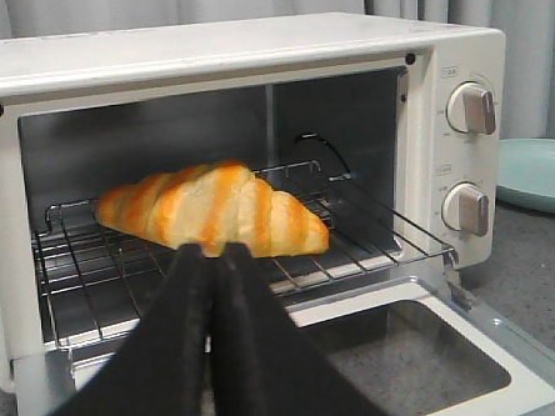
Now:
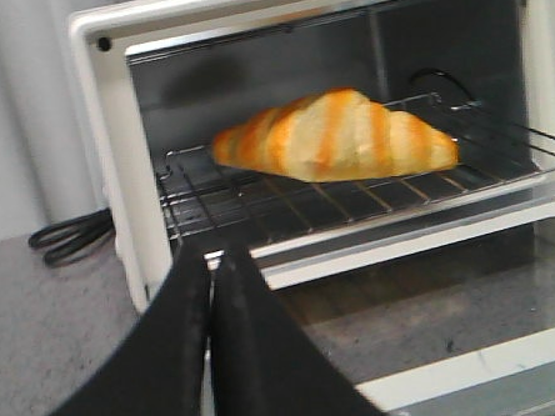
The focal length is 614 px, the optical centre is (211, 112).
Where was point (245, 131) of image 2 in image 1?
[133, 197]
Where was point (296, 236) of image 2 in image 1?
hidden
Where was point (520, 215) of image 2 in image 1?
[377, 295]
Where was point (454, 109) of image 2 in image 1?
[331, 179]
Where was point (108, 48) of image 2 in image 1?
out of view
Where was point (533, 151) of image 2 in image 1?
[394, 236]
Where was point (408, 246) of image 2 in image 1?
hidden
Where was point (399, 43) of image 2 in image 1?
[288, 106]
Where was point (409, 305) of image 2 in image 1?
hidden
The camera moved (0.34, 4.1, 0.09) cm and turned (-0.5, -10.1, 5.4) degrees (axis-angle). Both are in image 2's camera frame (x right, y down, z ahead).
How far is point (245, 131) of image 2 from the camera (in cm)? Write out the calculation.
In image 1: (133, 197)
Lens distortion: small
Without the rotation = (133, 197) rotated by (0.5, 10.1, -5.4) degrees = (250, 193)
Shift in y = 193 - 131 = 62 px
Pixels from centre = 193 - 112 = 81 px
Depth = (focal length * move down - pixels from centre * move ahead) / shift = (614 * 4.1 - 81 * 0.09) / 62 = (2517.4 - 7.29) / 62 = 2510.11 / 62 = 40.5 cm
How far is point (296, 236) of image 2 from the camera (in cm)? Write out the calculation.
In image 1: hidden, so can't triangulate
Depth ~ 39.8 cm
